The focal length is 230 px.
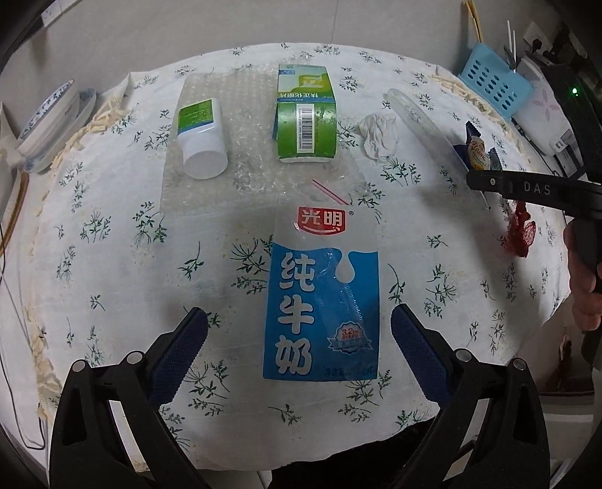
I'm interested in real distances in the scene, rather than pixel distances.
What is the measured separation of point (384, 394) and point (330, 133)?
0.687 ft

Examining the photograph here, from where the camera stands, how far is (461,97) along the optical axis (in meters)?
0.299

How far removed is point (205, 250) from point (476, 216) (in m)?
0.276

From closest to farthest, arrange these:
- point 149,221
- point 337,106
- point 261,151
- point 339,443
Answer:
point 339,443 < point 149,221 < point 261,151 < point 337,106

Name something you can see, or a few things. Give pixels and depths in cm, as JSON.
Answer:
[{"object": "crumpled tissue", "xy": [380, 134], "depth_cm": 19.7}, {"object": "green box", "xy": [307, 117], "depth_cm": 16.3}, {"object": "white bottle", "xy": [201, 139], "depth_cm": 15.4}]

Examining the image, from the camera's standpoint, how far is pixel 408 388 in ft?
0.469

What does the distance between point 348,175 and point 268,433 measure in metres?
0.224

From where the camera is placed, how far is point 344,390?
143 mm

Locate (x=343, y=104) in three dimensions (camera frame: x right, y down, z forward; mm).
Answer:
(54, -173, 238)

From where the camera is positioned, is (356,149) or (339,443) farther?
(356,149)

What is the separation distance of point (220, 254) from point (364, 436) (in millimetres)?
184

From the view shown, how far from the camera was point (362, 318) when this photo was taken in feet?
0.404

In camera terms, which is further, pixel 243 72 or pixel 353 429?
pixel 243 72

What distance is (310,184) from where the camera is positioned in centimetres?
19.4

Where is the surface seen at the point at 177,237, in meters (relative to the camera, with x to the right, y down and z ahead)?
(-0.099, -0.008, 0.171)

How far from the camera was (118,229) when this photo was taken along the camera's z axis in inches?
6.61

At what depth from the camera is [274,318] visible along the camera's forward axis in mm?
118

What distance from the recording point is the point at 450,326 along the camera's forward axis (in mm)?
161
